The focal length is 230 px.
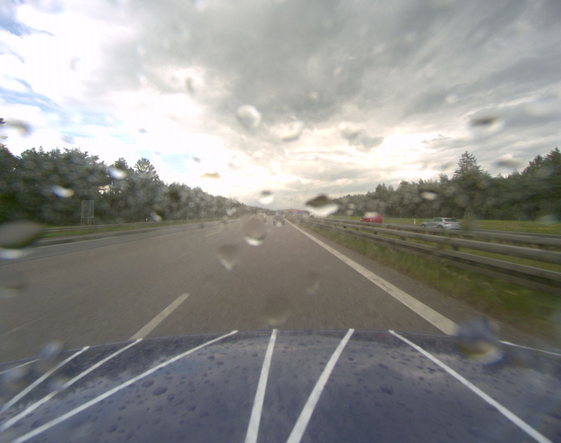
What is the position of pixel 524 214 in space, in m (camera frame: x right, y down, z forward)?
(50.83, -1.41, 48.53)

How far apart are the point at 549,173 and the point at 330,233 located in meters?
52.6

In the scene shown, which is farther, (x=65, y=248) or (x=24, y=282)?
(x=65, y=248)

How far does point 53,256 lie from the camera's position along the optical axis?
9.95 meters

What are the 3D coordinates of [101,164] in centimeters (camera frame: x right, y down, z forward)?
(-3348, -1065, 4108)

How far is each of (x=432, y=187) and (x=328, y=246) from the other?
79322 millimetres

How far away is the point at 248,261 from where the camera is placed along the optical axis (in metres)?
7.95

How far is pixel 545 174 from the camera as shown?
1629 inches

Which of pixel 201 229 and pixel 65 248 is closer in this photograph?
pixel 65 248

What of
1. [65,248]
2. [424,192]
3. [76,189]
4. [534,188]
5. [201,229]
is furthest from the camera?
[424,192]

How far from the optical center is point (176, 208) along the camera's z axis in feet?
244

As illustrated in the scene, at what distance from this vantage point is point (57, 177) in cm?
3136

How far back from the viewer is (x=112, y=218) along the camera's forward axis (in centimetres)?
4290

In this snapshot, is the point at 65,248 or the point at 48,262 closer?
the point at 48,262

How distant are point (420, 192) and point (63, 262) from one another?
89.5 metres

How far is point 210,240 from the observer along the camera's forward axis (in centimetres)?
1495

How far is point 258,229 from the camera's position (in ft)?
77.7

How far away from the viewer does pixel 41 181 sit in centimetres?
3086

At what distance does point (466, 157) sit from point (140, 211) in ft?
324

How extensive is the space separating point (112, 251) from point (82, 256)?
120cm

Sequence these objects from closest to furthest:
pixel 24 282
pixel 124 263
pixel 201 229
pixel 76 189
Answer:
1. pixel 24 282
2. pixel 124 263
3. pixel 201 229
4. pixel 76 189

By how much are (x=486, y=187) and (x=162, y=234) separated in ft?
255

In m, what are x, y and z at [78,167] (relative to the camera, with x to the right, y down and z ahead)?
(-31.48, -8.35, 34.06)
